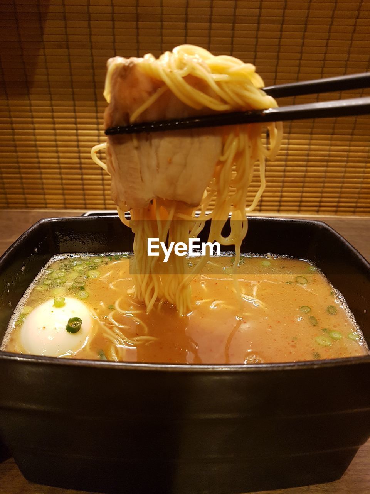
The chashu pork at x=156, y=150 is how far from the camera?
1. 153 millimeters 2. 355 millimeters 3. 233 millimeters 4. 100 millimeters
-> 3. 233 millimeters
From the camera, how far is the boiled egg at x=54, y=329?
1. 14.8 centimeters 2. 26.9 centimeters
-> 2. 26.9 centimeters
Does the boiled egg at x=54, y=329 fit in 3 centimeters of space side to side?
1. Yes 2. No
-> 2. No
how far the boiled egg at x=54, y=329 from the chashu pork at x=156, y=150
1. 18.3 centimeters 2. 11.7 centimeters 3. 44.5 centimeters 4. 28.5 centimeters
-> 2. 11.7 centimeters
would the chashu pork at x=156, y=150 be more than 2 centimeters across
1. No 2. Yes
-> 2. Yes
